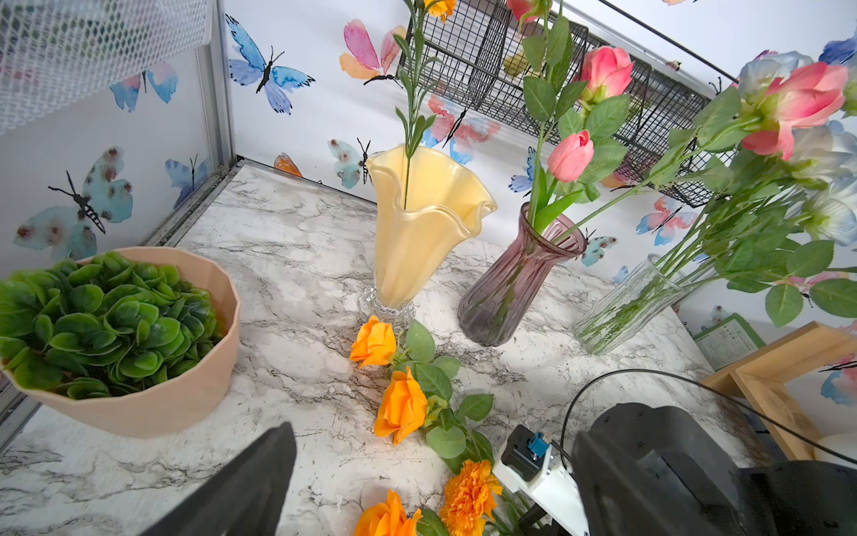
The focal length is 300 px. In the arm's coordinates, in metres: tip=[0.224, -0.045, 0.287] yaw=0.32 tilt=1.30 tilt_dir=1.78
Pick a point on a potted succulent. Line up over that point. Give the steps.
Potted succulent: pixel (120, 326)
Spot straight below the gripper: below the picture
Offset right in the picture ≈ -0.189 m
Offset up in the picture ≈ 0.103 m
Picture right, in the arm's axes = (cos(yaw), sin(yaw)) = (cos(0.32), sin(0.32)) = (0.949, 0.315)
Picture up, in the arm's axes = (-sin(yaw), cos(yaw)) = (-0.315, 0.949)
Move = offset right · picture right + offset up · picture up = -0.189 · (0.949, 0.315) + 0.103 · (-0.315, 0.949) = (-0.212, 0.038) m
New position = tip + move = (0.224, -0.045) + (-0.212, 0.038) = (0.012, -0.007) m
Length of the move = √((-0.212)² + 0.038²) = 0.215 m
Lined up before the move (within 0.02 m)? 0.215 ≥ 0.02, so no
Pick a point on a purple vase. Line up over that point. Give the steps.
Purple vase: pixel (495, 304)
Spot straight below the gripper: below the picture
Offset right in the picture ≈ 0.172 m
Offset up in the picture ≈ 0.260 m
Picture right, in the arm's axes = (cos(yaw), sin(yaw)) = (cos(0.32), sin(0.32)) = (0.949, 0.315)
Picture up, in the arm's axes = (-sin(yaw), cos(yaw)) = (-0.315, 0.949)
Move = offset right · picture right + offset up · picture up = 0.172 · (0.949, 0.315) + 0.260 · (-0.315, 0.949) = (0.081, 0.301) m
New position = tip + move = (0.224, -0.045) + (0.081, 0.301) = (0.305, 0.256) m
Length of the move = √(0.081² + 0.301²) = 0.312 m
Lined up before the move (within 0.02 m)? 0.312 ≥ 0.02, so no
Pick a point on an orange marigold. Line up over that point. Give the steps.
Orange marigold: pixel (471, 488)
Spot straight below the gripper: below the picture
Offset right in the picture ≈ 0.121 m
Offset up in the picture ≈ 0.044 m
Picture right, in the arm's axes = (cos(yaw), sin(yaw)) = (cos(0.32), sin(0.32)) = (0.949, 0.315)
Picture up, in the arm's axes = (-sin(yaw), cos(yaw)) = (-0.315, 0.949)
Move = offset right · picture right + offset up · picture up = 0.121 · (0.949, 0.315) + 0.044 · (-0.315, 0.949) = (0.101, 0.080) m
New position = tip + move = (0.224, -0.045) + (0.101, 0.080) = (0.325, 0.035) m
Length of the move = √(0.101² + 0.080²) = 0.129 m
Lined up before the move (within 0.02 m)? 0.129 ≥ 0.02, so no
